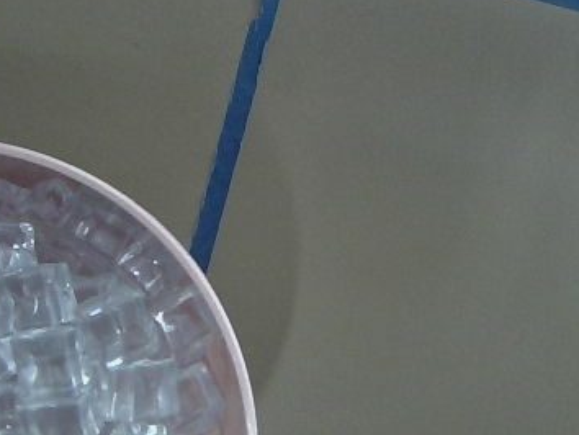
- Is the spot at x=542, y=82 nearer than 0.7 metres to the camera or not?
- yes
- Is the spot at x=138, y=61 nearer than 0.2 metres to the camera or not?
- no
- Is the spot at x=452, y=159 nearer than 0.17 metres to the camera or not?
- no
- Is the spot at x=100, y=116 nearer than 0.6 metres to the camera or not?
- yes
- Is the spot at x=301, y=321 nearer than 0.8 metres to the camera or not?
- yes
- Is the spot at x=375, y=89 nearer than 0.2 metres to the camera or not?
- no
